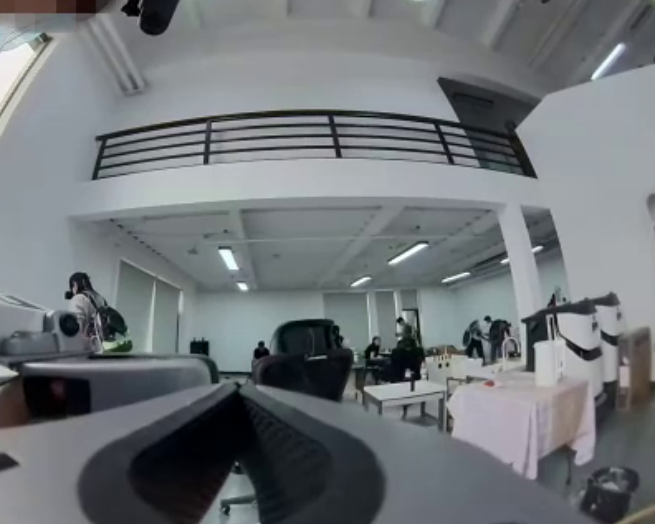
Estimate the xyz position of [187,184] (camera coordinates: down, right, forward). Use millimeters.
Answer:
(-791, -1328, 2126)

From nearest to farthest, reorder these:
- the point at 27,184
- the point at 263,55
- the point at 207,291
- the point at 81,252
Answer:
the point at 27,184 < the point at 81,252 < the point at 263,55 < the point at 207,291

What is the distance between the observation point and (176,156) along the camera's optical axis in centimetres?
233.7

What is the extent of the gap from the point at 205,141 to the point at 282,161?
3.223ft

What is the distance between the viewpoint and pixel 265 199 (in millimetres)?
2307

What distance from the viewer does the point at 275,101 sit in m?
2.839

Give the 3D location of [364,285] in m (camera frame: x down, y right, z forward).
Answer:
(0.505, 0.826, 5.684)

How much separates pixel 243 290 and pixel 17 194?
436.9 cm

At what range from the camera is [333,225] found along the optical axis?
3.590 metres

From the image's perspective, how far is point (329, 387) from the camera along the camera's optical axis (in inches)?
44.01

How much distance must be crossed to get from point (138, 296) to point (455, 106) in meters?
6.058

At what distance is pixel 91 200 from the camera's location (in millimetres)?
1837

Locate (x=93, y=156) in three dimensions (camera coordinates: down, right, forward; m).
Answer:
(-1.388, -2.761, 2.049)

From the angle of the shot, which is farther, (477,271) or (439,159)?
(477,271)

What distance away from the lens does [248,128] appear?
2643 millimetres

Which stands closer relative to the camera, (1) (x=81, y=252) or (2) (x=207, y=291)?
(1) (x=81, y=252)

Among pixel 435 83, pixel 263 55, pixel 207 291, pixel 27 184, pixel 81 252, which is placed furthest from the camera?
pixel 207 291

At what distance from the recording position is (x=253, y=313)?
200.23 inches

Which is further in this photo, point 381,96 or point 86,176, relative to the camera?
point 381,96

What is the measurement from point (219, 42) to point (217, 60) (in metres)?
0.267

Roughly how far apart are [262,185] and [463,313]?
570.1cm

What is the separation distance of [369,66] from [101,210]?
4123mm

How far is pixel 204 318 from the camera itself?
4.817 m
